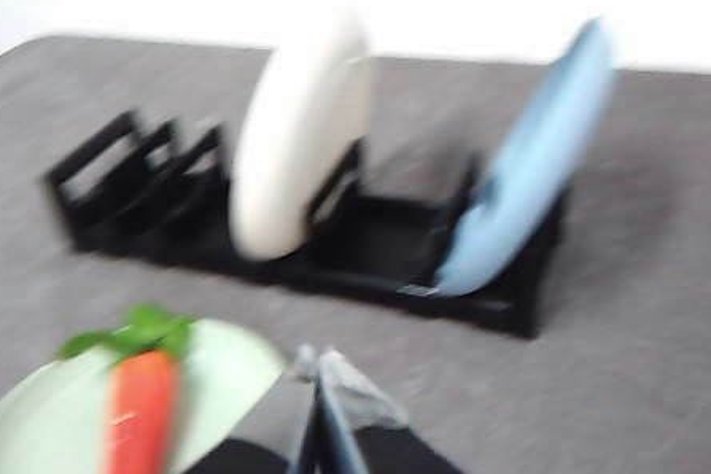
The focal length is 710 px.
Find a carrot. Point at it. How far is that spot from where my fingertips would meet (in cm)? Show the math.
Where the fingertips would meet: pixel (319, 371), depth ≈ 13.4 cm
Carrot: pixel (145, 379), depth ≈ 45.3 cm
Ahead = object depth - fingertip depth = 45.3 - 13.4 = 31.9 cm
Right of the fingertips ≈ -11.0 cm
Down from the fingertips ≈ 6.7 cm
Total distance = sqrt(ahead^2 + right^2 + down^2) = sqrt(31.9^2 + (-11.0)^2 + 6.7^2) = 34.4 cm
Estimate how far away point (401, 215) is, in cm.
58.0
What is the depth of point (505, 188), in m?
0.395
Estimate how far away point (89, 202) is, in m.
0.595
